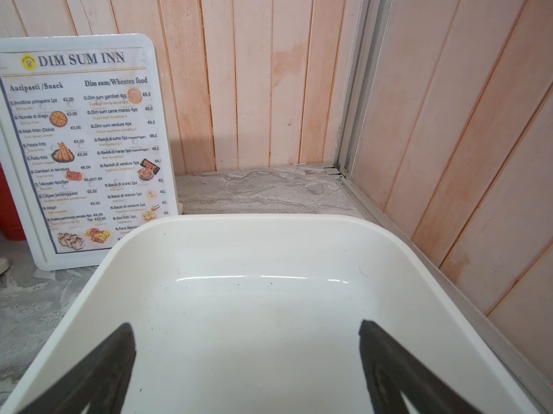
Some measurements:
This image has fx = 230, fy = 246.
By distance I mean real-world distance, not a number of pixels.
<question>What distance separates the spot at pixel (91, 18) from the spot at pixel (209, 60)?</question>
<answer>19.2 cm</answer>
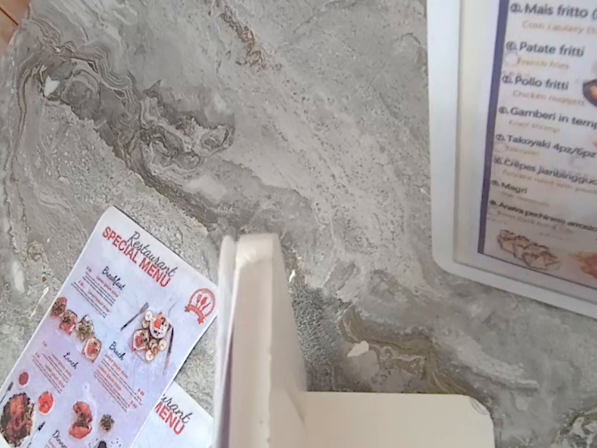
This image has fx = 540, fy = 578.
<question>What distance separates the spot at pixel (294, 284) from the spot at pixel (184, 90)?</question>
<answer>18.8 cm</answer>
